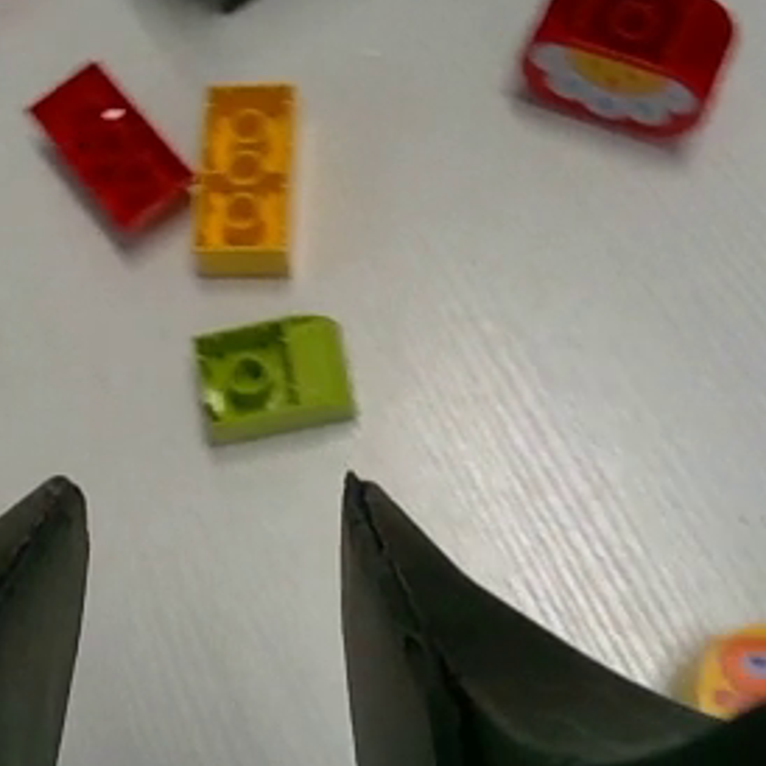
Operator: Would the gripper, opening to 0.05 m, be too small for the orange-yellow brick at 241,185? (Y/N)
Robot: N
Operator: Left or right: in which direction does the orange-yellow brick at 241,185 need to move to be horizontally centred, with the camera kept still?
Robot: right
